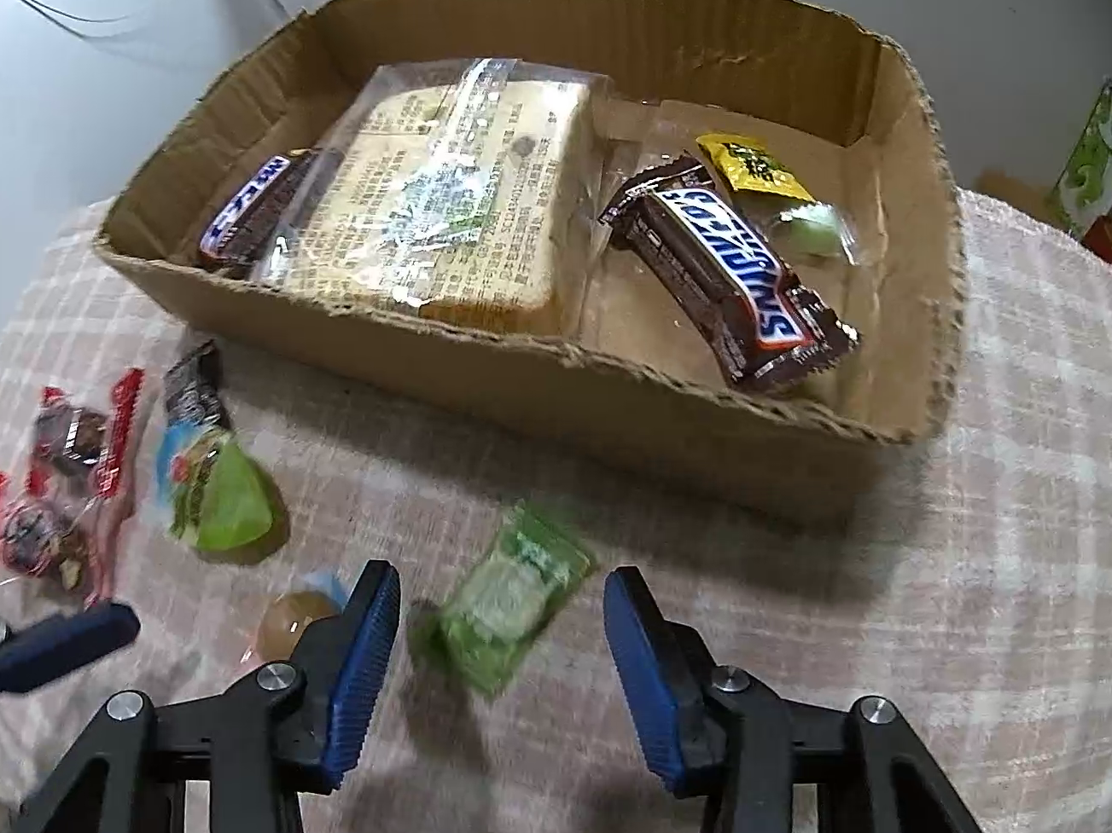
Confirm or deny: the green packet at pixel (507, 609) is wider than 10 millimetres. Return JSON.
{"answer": true}
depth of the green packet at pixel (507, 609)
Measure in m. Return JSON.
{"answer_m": 0.128}
